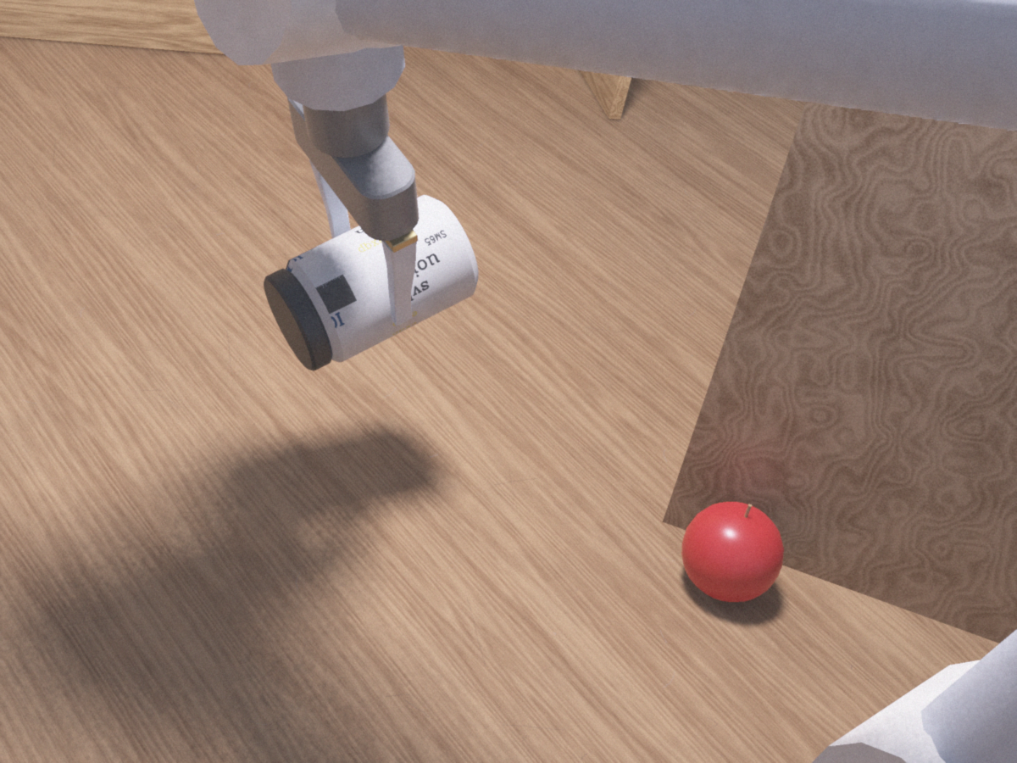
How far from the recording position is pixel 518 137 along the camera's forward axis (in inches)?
61.68

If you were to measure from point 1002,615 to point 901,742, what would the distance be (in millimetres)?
409

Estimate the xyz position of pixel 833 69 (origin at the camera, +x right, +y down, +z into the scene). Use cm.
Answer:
(12.2, -11.7, 55.2)

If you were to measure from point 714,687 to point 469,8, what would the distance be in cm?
49.9

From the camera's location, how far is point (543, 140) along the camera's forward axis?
157.4 centimetres

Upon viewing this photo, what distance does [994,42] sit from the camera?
508 millimetres

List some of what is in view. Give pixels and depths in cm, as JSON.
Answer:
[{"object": "jar", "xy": [353, 292], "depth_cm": 91.7}]

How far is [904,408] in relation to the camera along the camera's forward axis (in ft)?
3.209

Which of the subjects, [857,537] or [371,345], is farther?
[857,537]

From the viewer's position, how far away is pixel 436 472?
3.539 ft

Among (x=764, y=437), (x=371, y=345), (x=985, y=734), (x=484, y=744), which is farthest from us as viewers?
(x=764, y=437)

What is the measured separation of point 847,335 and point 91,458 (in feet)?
1.701

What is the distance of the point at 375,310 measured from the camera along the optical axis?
3.033 feet

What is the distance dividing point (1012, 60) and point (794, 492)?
0.564 meters

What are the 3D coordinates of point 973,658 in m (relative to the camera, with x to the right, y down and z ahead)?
(0.325, 0.193, 1.030)

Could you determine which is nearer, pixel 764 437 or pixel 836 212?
pixel 836 212

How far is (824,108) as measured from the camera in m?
0.893

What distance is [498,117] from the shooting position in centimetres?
159.8
